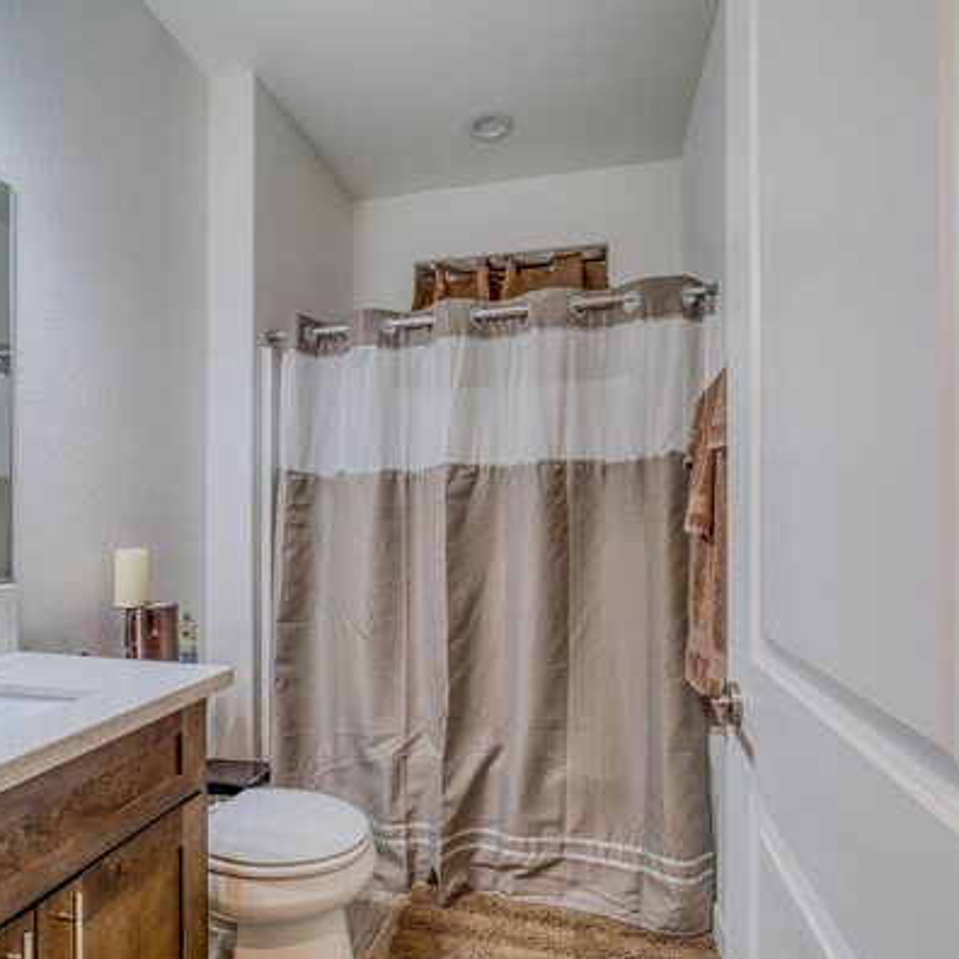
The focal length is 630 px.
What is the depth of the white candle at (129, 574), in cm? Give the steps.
Edge pixels: (131, 547), (131, 608)
Physical size ≈ 15.2 cm
Size in the image = 608 - 547 = 61 px
Depth = focal length * physical size / size in the image = 630 * 15.2 / 61 = 157.0 cm
